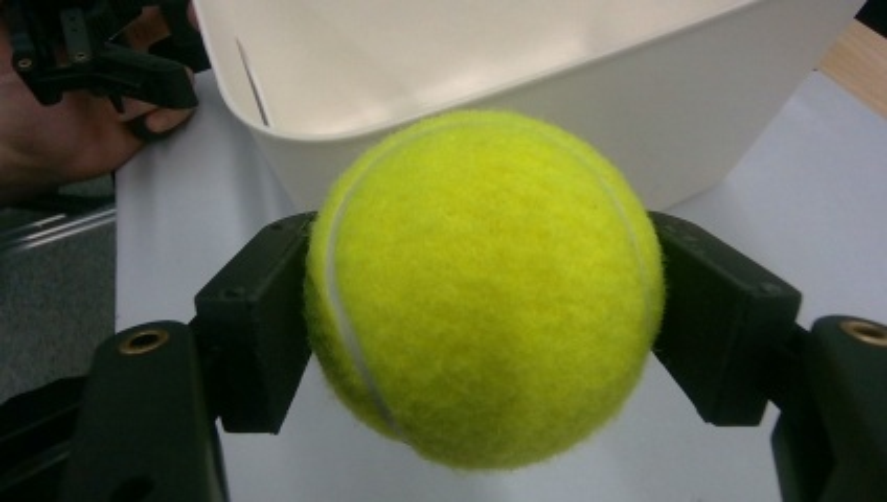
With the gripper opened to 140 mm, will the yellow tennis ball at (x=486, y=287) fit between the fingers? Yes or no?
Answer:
yes
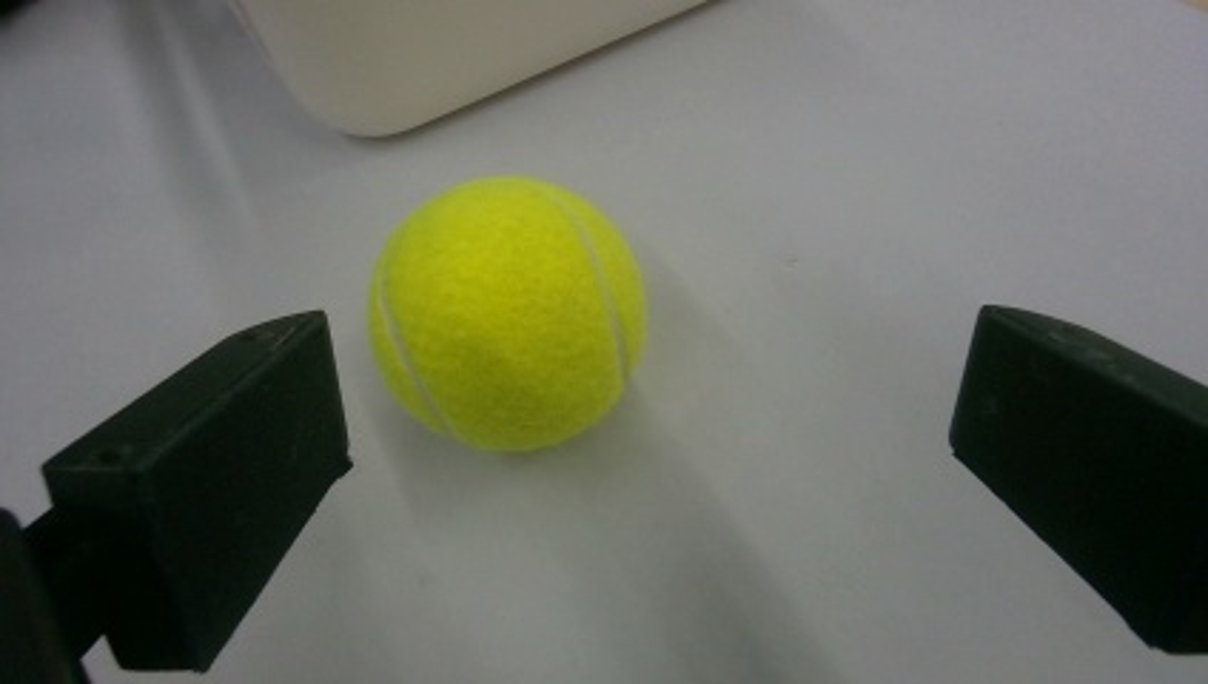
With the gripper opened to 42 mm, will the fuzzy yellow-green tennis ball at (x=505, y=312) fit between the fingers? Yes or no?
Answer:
no
